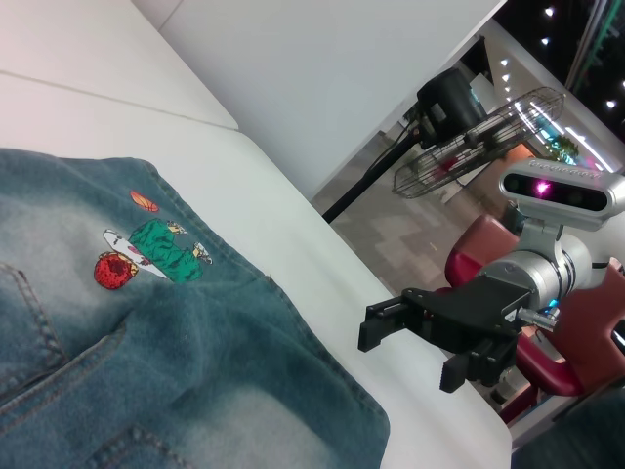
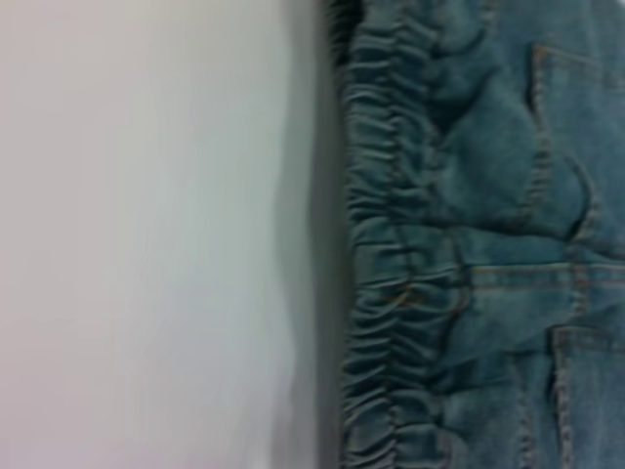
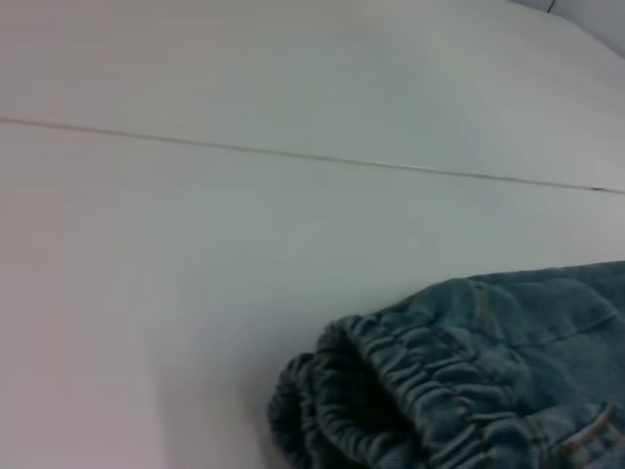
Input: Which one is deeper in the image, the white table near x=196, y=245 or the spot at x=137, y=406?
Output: My answer is the white table near x=196, y=245.
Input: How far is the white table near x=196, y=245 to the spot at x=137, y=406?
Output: I get 3.8 inches.
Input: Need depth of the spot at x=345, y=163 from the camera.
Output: The depth is 16.2 inches.
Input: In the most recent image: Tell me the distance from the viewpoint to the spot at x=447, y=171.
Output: It's 18.1 inches away.
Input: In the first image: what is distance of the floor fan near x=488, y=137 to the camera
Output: I'd estimate 67.9 inches.
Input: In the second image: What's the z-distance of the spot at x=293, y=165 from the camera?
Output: Roughly 8.4 inches from the viewpoint.
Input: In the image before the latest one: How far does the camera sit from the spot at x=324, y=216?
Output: Maybe 8.6 inches.
